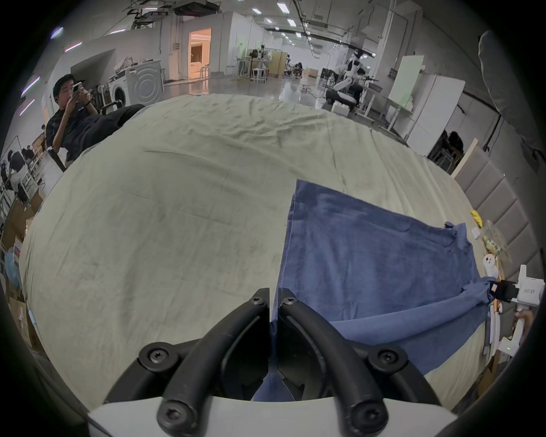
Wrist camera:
Judging from the image, how far is the spot at pixel (270, 225) from the spot at pixel (246, 284) (cm)? Roughly 8.6 centimeters.
Looking from the camera, how much further away is the spot at pixel (170, 102) than the spot at pixel (270, 177) (cm)? Roughly 29.8 centimeters.
Say the depth of the spot at pixel (160, 138). Use cm. Roughly 33.7 centimeters.
